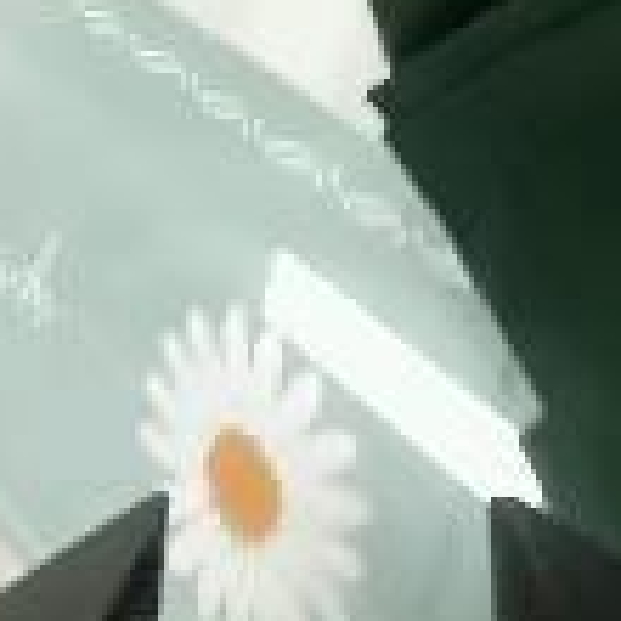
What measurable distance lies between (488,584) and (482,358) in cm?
6.3

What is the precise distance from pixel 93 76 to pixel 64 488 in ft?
0.58

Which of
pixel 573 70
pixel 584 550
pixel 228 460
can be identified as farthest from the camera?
pixel 228 460

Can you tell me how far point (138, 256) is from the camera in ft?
1.50

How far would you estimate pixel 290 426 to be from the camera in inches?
16.01

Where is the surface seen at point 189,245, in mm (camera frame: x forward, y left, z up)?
(431, 40, 22)

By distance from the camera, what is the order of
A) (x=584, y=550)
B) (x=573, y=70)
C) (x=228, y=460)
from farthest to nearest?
(x=228, y=460), (x=573, y=70), (x=584, y=550)

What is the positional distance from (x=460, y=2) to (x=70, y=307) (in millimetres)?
244

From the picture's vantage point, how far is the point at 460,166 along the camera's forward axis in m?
0.32

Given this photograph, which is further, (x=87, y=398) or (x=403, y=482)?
(x=87, y=398)

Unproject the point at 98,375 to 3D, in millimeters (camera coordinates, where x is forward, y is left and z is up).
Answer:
(499, 81, -25)

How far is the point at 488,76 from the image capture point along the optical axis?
12.11 inches

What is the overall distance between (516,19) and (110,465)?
0.27 m

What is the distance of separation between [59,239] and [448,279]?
0.690 feet

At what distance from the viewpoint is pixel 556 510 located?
321mm

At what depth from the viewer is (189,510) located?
466mm

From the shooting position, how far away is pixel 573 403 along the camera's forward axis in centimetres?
31.0

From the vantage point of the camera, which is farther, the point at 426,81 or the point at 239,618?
the point at 239,618

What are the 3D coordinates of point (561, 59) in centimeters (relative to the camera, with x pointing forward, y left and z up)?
(29.0, -5.7, 5.7)

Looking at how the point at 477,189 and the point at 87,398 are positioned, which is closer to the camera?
the point at 477,189

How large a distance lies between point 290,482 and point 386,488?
0.05 metres

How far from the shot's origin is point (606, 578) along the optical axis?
0.16 m

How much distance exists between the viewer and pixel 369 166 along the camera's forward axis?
353 millimetres
